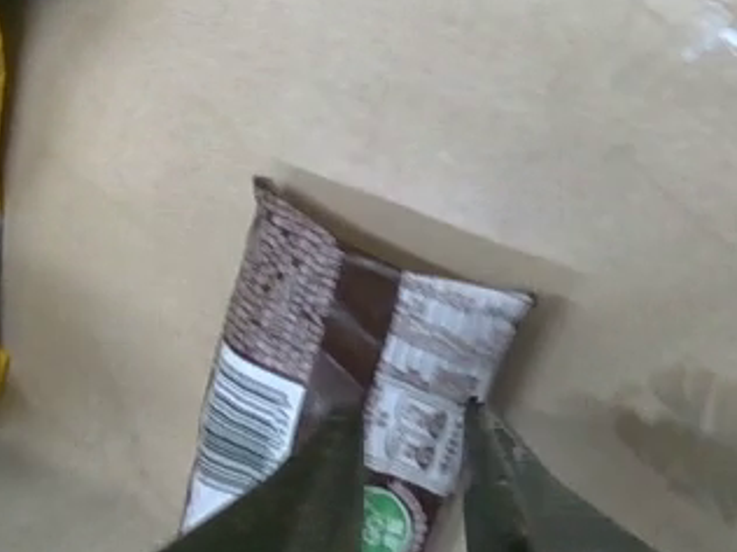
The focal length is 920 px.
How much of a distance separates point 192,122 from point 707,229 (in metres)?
0.107

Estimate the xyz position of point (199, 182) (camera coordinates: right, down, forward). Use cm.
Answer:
(-3.6, -2.0, 19.9)

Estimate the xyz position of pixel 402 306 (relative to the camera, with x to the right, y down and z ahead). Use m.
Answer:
(0.006, 0.006, 0.164)

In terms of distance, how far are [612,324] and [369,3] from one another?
7.6cm

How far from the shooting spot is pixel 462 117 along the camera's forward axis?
6.80 inches

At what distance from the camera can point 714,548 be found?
16.6 cm

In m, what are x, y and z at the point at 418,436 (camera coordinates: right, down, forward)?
(0.010, 0.030, 0.172)

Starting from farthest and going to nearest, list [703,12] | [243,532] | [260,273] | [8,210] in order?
[8,210]
[260,273]
[703,12]
[243,532]

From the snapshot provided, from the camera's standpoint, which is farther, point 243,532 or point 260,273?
point 260,273

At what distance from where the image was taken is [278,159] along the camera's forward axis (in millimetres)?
190

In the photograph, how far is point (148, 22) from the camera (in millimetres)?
197

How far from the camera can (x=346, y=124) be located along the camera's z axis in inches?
7.19

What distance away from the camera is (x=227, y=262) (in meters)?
0.199

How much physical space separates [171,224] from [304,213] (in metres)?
0.033

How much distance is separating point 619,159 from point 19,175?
0.138m

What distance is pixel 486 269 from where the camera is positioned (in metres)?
0.176

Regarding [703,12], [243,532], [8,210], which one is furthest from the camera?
[8,210]

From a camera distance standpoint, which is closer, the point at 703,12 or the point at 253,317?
the point at 703,12

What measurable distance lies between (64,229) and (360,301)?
8.6 cm

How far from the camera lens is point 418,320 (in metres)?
0.164

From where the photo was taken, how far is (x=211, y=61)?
0.193 metres

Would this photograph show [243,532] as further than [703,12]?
No

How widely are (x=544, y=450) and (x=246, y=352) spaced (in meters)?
0.061
